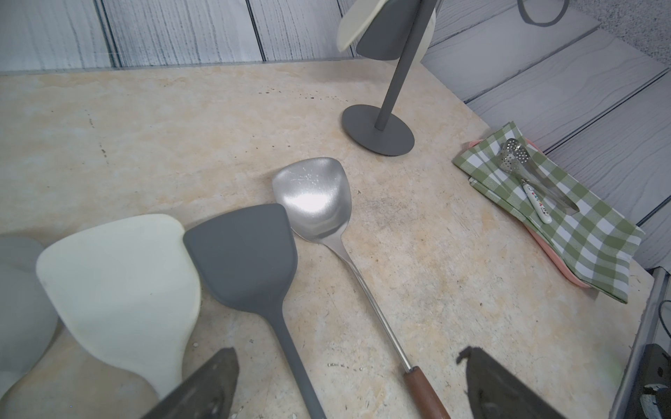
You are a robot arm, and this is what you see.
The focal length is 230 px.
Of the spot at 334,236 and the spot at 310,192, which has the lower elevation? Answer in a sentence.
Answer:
It's the spot at 334,236.
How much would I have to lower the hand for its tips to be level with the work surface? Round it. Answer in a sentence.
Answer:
The drop is 14 cm.
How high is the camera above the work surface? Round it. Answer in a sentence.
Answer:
The camera is at 25 cm.
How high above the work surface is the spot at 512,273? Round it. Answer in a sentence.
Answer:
Its height is 0 cm.
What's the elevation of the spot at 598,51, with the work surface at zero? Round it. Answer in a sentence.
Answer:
It's 18 cm up.
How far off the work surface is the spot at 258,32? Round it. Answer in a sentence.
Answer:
Its height is 3 cm.
